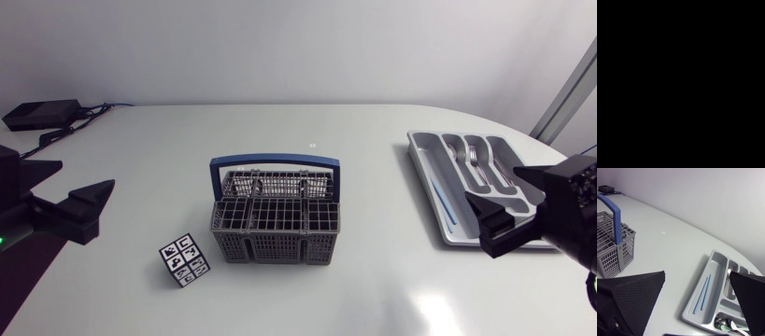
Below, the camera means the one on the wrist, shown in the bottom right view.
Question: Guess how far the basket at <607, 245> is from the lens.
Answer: 23.2 cm

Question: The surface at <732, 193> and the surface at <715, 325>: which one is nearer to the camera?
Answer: The surface at <715, 325>

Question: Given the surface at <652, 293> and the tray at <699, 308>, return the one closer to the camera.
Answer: The surface at <652, 293>

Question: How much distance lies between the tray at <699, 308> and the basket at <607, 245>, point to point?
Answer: 32.5 cm

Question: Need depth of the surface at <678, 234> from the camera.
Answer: 61.1 cm

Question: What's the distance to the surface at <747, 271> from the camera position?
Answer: 45.0 cm

